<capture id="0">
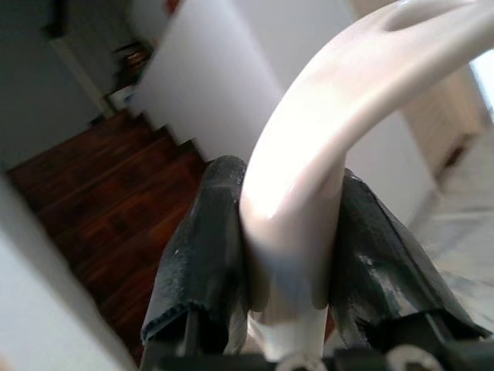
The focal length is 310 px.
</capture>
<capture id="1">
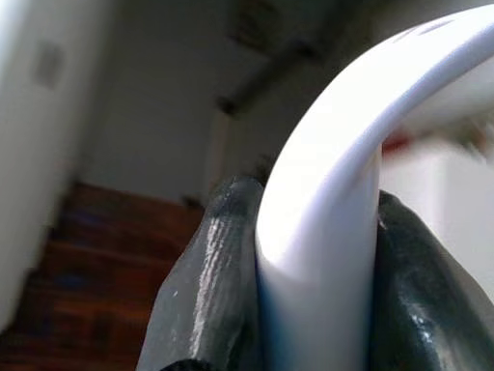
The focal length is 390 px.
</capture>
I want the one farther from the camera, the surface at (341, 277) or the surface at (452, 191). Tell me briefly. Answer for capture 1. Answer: That would be the surface at (452, 191).
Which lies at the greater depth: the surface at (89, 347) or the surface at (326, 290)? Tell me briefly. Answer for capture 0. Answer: That's the surface at (89, 347).
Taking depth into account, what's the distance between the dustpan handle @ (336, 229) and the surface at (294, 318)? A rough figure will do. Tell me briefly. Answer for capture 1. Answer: Estimated: 16 millimetres.
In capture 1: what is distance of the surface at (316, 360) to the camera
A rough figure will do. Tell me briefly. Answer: I'd estimate 64 millimetres.
